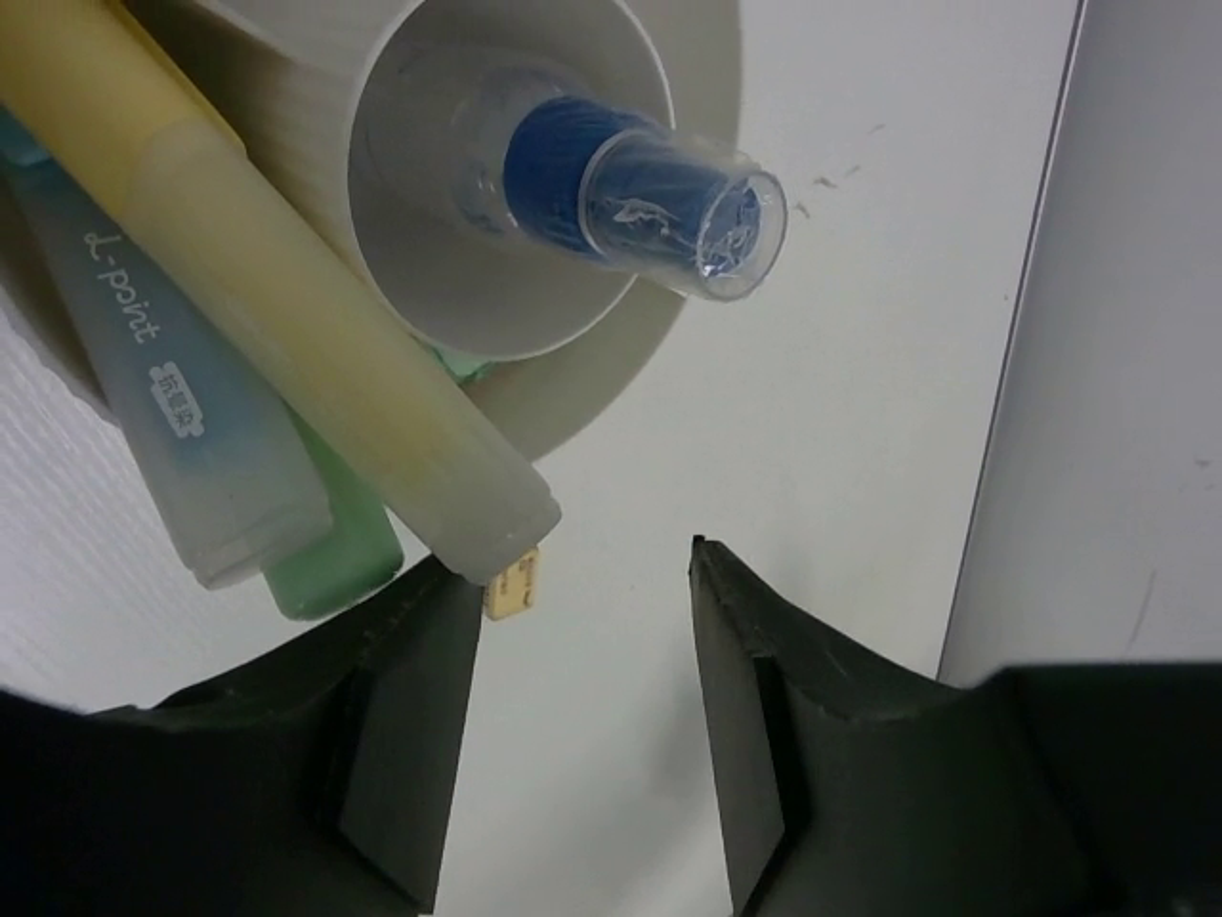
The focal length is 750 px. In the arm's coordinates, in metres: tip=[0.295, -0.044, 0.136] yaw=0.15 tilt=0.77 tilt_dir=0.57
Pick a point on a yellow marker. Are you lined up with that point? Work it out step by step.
Yellow marker: pixel (100, 100)
Spot straight below the gripper: (314, 347)
Gap right in the image: about -0.050 m
Gap up in the image: about 0.084 m
Image right, in the arm's axes = (cos(yaw), sin(yaw)) = (cos(0.15), sin(0.15)) = (0.989, 0.149)
Image up, in the arm's axes = (-sin(yaw), cos(yaw)) = (-0.149, 0.989)
Move = gap right * image right + gap up * image up = -0.050 * (0.989, 0.149) + 0.084 * (-0.149, 0.989) = (-0.062, 0.076) m
Goal = tip + move = (0.295, -0.044) + (-0.062, 0.076) = (0.233, 0.032) m
Length of the move = sqrt((-0.062)^2 + 0.076^2) = 0.098 m
Lined up (within 0.02 m)? 0.098 >= 0.02, so no
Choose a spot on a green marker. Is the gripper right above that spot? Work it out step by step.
Green marker: pixel (354, 562)
Spot straight below the gripper: (314, 347)
Gap right in the image: about -0.042 m, after correcting for the viewing angle (in raw pixels, the point is right of the landing spot)
Gap up in the image: about 0.017 m, after correcting for the viewing angle (in raw pixels, the point is below the landing spot)
Image right, in the arm's axes = (cos(yaw), sin(yaw)) = (cos(0.15), sin(0.15)) = (0.989, 0.149)
Image up, in the arm's axes = (-sin(yaw), cos(yaw)) = (-0.149, 0.989)
Move = gap right * image right + gap up * image up = -0.042 * (0.989, 0.149) + 0.017 * (-0.149, 0.989) = (-0.044, 0.011) m
Goal = tip + move = (0.295, -0.044) + (-0.044, 0.011) = (0.251, -0.033) m
Length of the move = sqrt((-0.044)^2 + 0.011^2) = 0.045 m
Lined up (within 0.02 m)? 0.045 >= 0.02, so no
